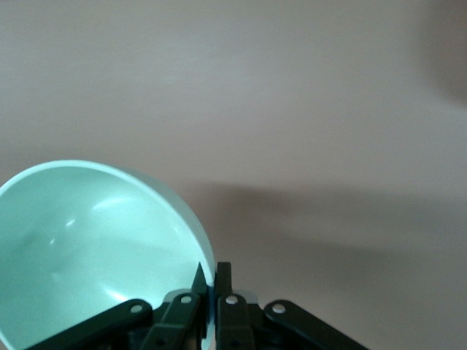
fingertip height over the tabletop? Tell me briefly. The drop is 15.6 centimeters.
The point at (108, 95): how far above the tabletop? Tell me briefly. Its height is 0.0 centimeters.
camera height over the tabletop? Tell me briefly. The camera is at 30.5 centimeters.
